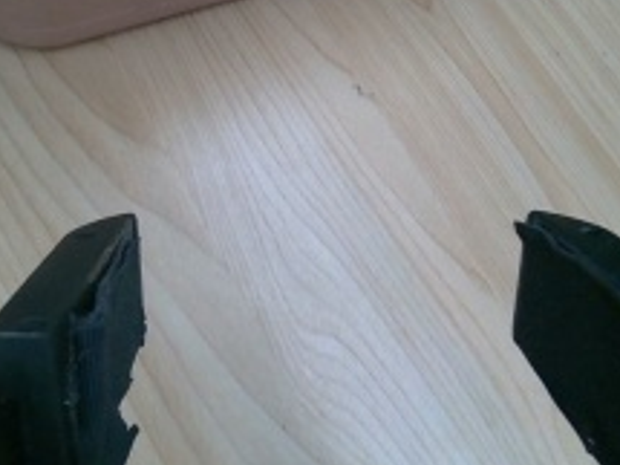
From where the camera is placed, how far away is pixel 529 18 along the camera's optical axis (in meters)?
0.337

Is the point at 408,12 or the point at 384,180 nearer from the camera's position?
the point at 384,180

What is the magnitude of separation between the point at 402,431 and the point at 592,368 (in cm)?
16.1

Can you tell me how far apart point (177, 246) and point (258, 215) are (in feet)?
0.115

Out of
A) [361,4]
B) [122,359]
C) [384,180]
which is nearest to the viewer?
[122,359]

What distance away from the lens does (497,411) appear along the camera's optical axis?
0.812ft

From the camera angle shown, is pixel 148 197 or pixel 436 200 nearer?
pixel 148 197

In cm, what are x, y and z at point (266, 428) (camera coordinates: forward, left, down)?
(22.0, 1.5, 6.8)

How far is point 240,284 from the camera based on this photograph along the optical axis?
0.237 metres

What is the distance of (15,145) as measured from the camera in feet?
0.764

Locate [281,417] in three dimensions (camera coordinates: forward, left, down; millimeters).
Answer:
(223, 10, 65)

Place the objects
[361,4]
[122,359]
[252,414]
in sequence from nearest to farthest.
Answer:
1. [122,359]
2. [252,414]
3. [361,4]

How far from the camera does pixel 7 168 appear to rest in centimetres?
22.8

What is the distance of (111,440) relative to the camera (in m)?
0.081

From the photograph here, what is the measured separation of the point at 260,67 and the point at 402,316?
0.407 feet

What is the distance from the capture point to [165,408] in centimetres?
21.3

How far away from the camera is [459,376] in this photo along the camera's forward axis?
24.8 centimetres

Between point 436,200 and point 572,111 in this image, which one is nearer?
point 436,200

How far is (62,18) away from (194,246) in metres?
0.102

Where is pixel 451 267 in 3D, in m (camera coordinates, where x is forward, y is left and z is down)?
(0.266, -0.059, 0.014)

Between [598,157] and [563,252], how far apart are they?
0.828 ft

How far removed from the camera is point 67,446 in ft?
0.226

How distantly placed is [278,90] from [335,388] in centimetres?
12.9
